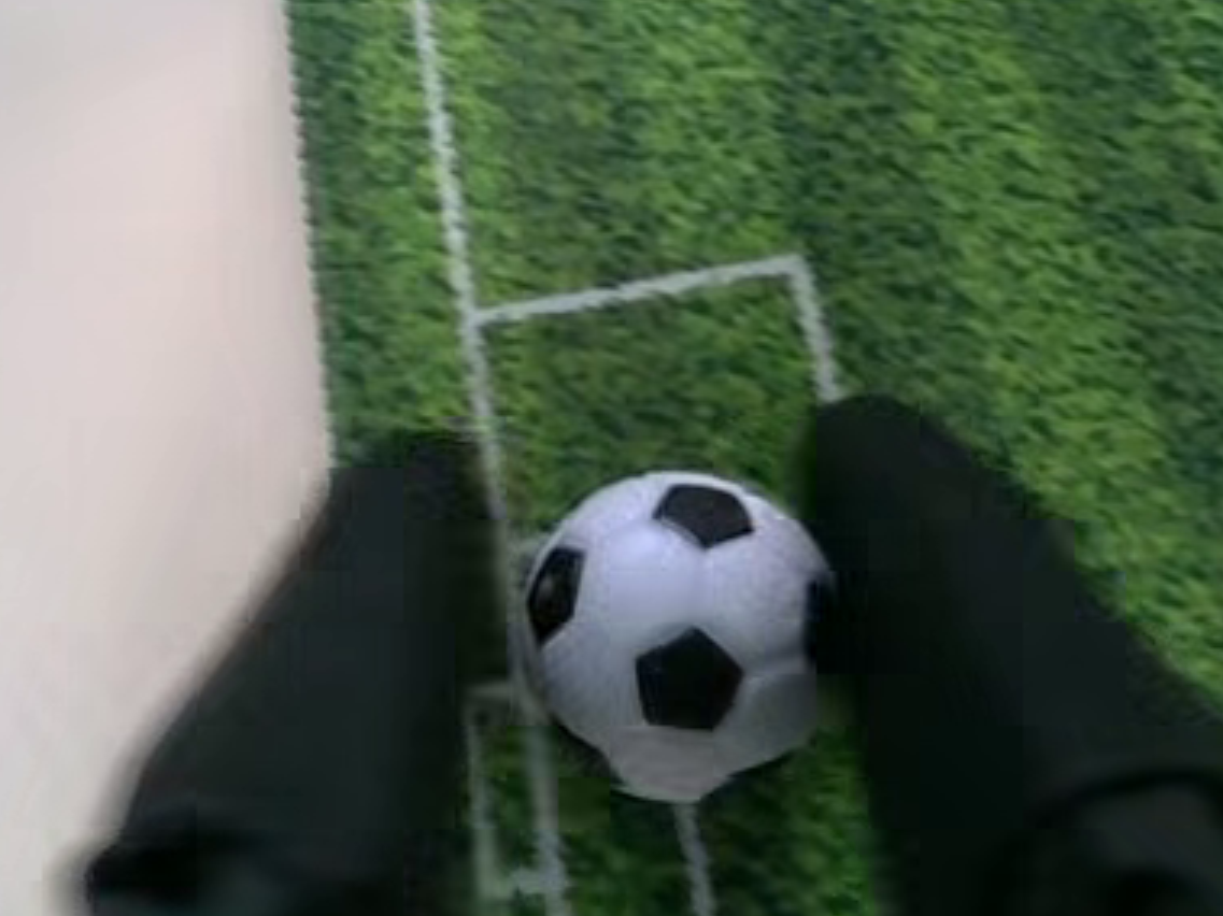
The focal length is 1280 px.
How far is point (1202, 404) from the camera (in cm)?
10.5
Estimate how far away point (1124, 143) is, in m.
0.114
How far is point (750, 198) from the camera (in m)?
0.113
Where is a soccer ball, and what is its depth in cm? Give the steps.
Pixel: (679, 588)
Opposite edges: (568, 517), (801, 741)
Size in pixels = √((801 − 568)² + (741 − 517)²) = 323 px
Actual size ≈ 2.1 cm
Distance = focal length × actual size / size in pixels = 1280 × 2.1 / 323 = 8.3 cm
